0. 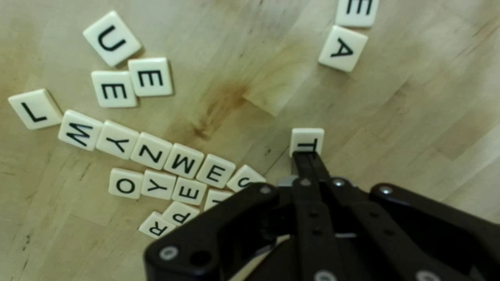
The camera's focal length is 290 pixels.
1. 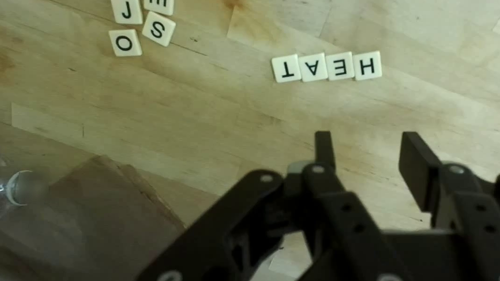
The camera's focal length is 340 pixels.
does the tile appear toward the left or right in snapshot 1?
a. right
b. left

b

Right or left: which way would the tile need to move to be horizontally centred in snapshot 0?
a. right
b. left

a

